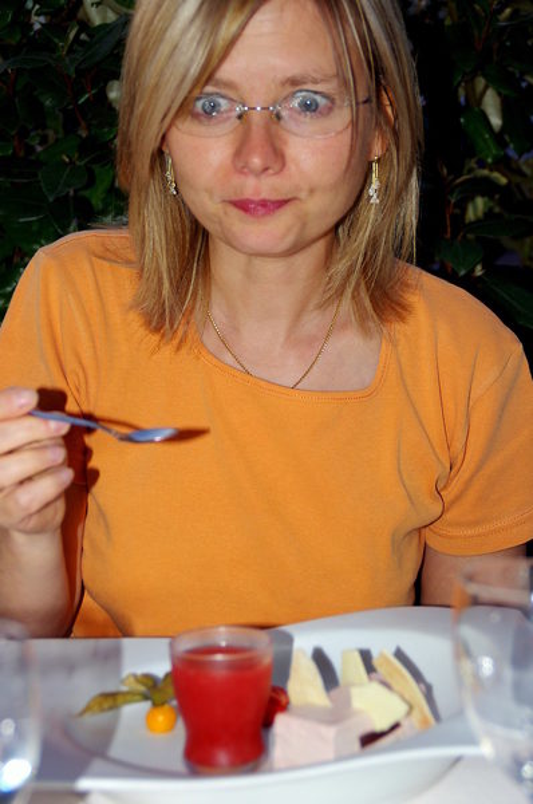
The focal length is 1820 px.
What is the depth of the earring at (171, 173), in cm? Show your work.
Edges: (165, 154), (174, 196)
Real span ≈ 3.0 cm
Span in pixels = sqrt((174 - 165)^2 + (196 - 154)^2) = 43 px
Distance = focal length * real span / span in pixels = 1820 * 3.0 / 43 = 127.0 cm
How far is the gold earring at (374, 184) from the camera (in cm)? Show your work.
Edges: (375, 157), (375, 205)
Real span ≈ 3.2 cm
Span in pixels = 205 - 157 = 48 px
Distance = focal length * real span / span in pixels = 1820 * 3.2 / 48 = 121.3 cm
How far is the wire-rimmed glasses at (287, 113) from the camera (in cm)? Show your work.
Edges: (178, 118), (352, 118)
Real span ≈ 11.6 cm
Span in pixels = 352 - 178 = 174 px
Distance = focal length * real span / span in pixels = 1820 * 11.6 / 174 = 121.3 cm
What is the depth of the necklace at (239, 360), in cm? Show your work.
Edges: (206, 312), (340, 304)
Real span ≈ 9.4 cm
Span in pixels = sqrt((340 - 206)^2 + (312 - 304)^2) = 134 px
Distance = focal length * real span / span in pixels = 1820 * 9.4 / 134 = 127.7 cm
